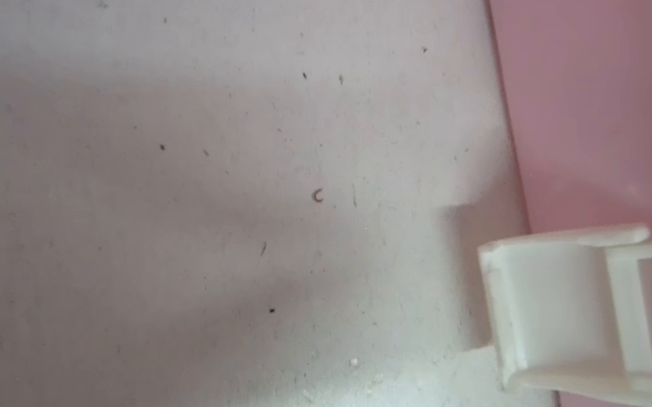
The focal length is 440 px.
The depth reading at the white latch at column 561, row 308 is 14.4 centimeters.
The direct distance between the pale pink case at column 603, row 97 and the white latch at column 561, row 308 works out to 6.6 centimeters.
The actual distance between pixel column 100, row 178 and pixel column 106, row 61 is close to 3.0 centimeters.
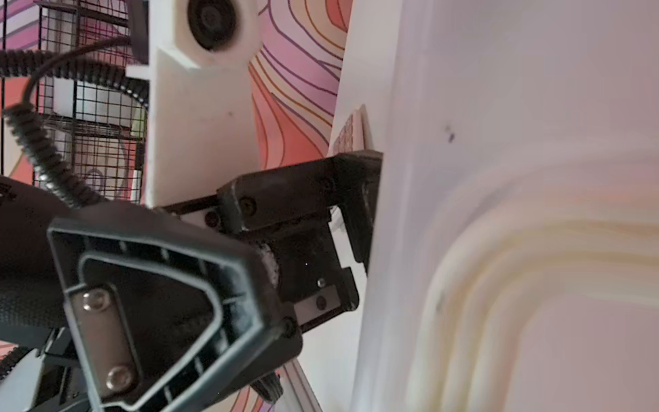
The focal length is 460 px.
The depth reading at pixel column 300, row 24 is 71.4 centimeters.
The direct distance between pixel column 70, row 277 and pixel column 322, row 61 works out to 65.4 centimeters.
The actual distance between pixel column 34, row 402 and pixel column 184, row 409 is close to 19.8 centimeters.
